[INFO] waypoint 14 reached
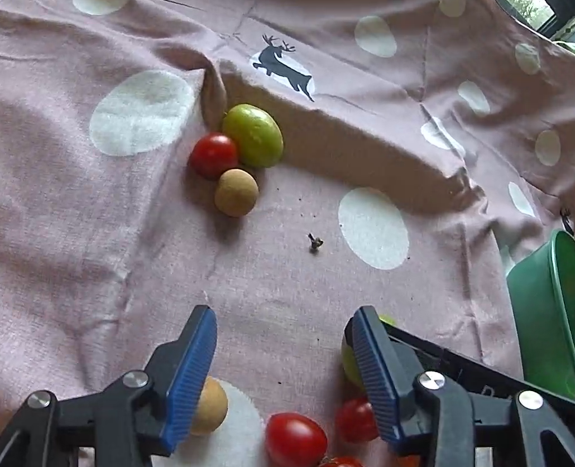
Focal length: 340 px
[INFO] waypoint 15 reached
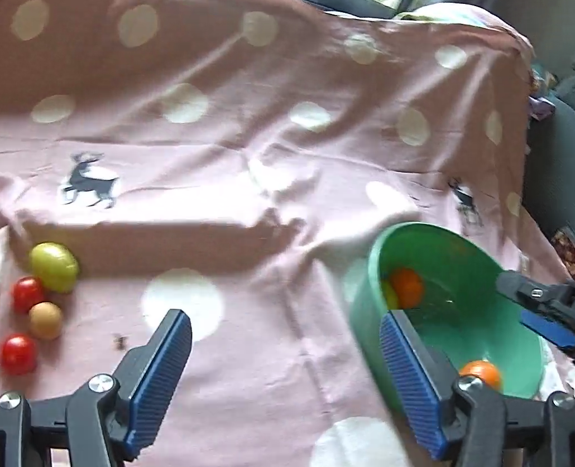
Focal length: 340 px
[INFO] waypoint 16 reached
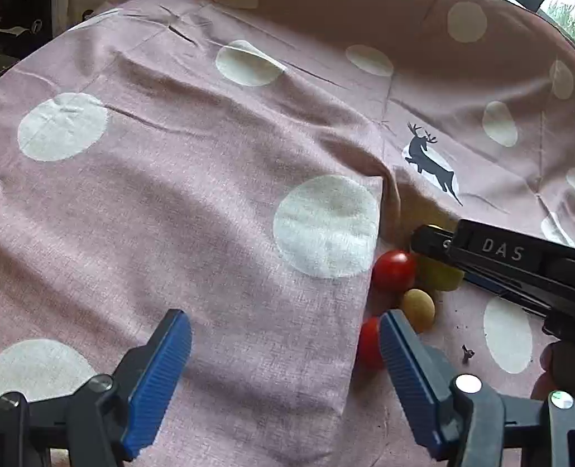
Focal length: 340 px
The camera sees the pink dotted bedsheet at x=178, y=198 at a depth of 0.19 m.
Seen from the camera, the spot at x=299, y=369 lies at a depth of 0.14 m.
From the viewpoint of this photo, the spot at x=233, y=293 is 0.17 m away.
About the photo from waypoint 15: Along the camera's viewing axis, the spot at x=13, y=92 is 0.35 m out.
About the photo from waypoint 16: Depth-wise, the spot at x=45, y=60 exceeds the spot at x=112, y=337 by 0.07 m.
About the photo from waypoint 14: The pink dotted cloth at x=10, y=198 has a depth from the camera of 0.14 m.
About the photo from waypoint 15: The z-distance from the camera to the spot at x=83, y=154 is 0.34 m.
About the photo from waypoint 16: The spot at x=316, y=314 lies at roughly 0.16 m from the camera.
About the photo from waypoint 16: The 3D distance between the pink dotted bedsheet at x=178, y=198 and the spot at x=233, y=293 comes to 0.07 m.
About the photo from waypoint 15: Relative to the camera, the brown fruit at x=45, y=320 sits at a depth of 0.19 m.
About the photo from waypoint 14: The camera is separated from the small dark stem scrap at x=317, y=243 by 0.22 m.
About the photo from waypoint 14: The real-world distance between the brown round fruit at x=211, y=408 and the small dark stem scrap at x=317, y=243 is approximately 0.12 m.
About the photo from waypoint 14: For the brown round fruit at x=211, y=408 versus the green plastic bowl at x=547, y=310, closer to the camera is the brown round fruit.
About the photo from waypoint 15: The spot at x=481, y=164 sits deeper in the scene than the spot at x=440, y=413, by 0.51 m.
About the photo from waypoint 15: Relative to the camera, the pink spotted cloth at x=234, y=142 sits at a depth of 0.44 m.
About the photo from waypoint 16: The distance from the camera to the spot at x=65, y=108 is 0.20 m.
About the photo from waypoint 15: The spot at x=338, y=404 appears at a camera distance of 0.22 m.
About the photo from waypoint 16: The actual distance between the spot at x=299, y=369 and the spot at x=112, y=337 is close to 0.09 m.
